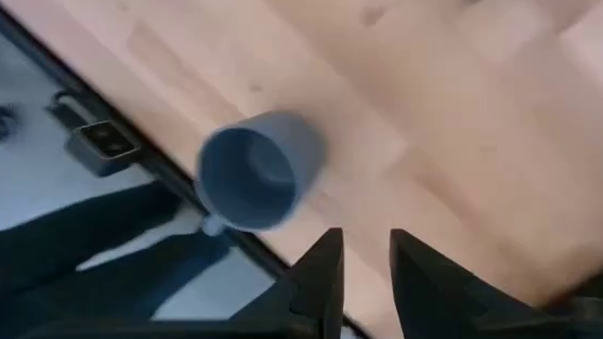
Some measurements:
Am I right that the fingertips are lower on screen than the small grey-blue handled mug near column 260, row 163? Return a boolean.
True

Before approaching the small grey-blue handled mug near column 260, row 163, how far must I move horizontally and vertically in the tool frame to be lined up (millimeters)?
left 91, down 50

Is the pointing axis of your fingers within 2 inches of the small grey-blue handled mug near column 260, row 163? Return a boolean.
False

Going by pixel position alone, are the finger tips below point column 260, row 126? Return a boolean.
True

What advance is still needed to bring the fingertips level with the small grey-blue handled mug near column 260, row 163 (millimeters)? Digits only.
244

